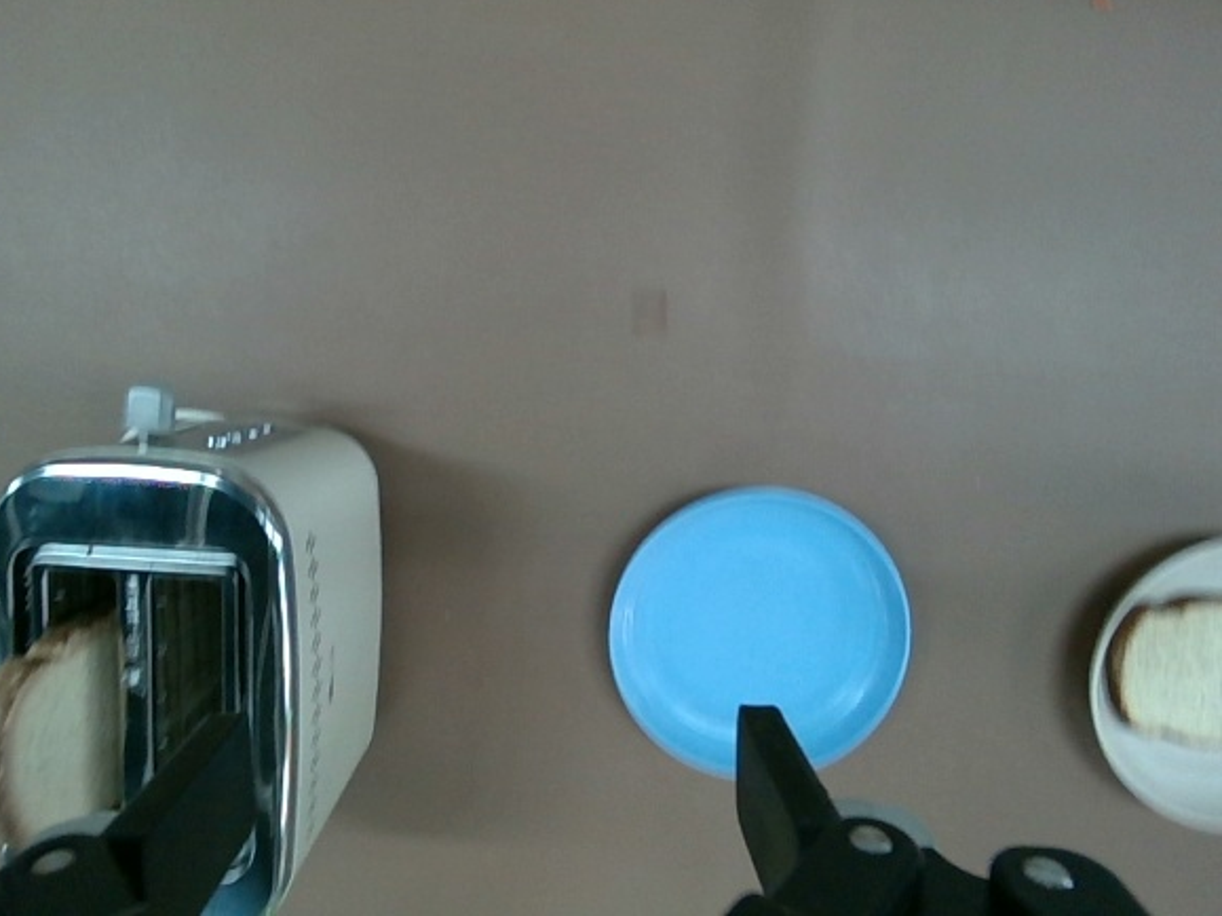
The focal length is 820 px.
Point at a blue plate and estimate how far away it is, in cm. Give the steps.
Position in the image: (760, 598)
Edges: (609, 646), (907, 612)
Span in pixels = sqrt((907 - 609)^2 + (646 - 612)^2) = 300 px
Physical span ≈ 19.7 cm
Depth = focal length * physical span / span in pixels = 820 * 19.7 / 300 = 53.8 cm
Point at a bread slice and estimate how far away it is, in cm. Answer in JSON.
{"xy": [47, 720], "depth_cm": 37.4}
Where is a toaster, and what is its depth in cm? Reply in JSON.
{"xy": [224, 537], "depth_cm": 38.3}
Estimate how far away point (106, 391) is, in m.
0.567
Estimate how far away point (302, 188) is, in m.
0.547
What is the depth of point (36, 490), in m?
0.385
